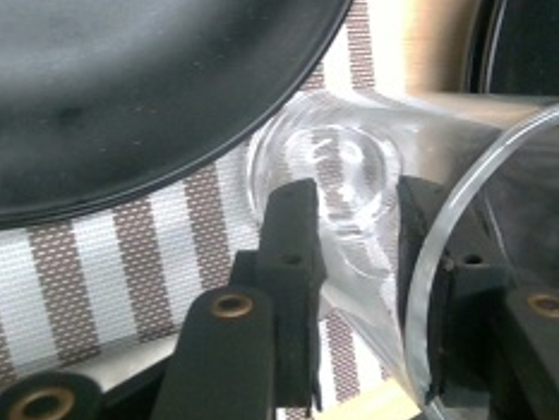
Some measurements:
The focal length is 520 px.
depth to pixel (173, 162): 13.4 centimetres
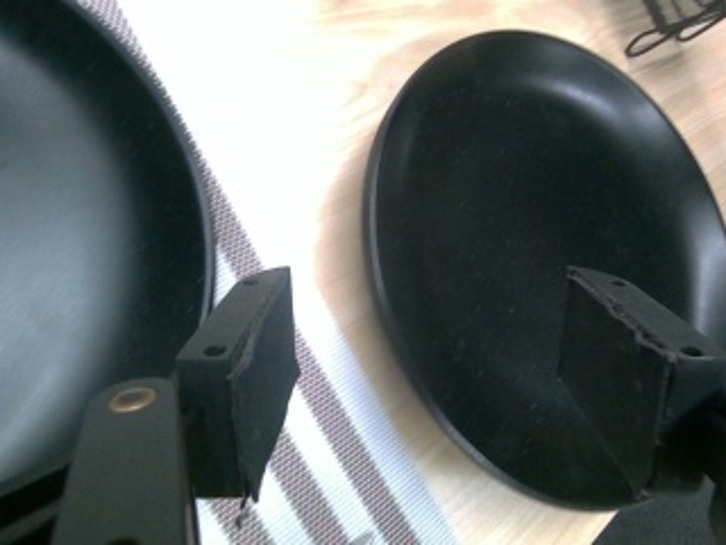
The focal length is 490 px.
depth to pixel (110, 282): 15.9 centimetres
